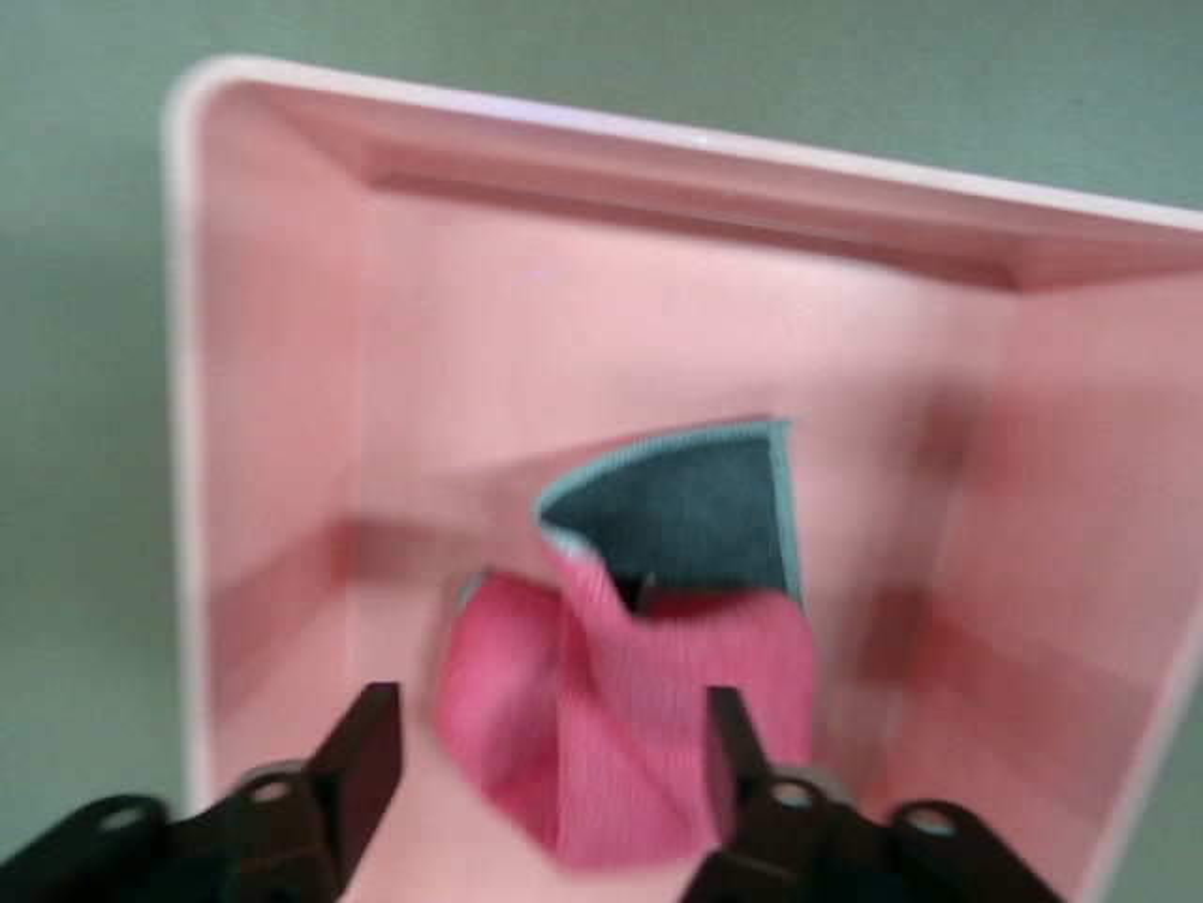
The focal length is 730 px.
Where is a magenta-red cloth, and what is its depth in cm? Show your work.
Position in the image: (570, 713)
Edges: (444, 675), (804, 760)
Apparent size = √((804 − 444)² + (760 − 675)²) = 370 px
Real size ≈ 12.9 cm
Depth = focal length × real size / apparent size = 730 × 12.9 / 370 = 25.5 cm
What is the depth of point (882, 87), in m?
0.227
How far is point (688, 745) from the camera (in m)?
0.215
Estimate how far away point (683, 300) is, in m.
0.241
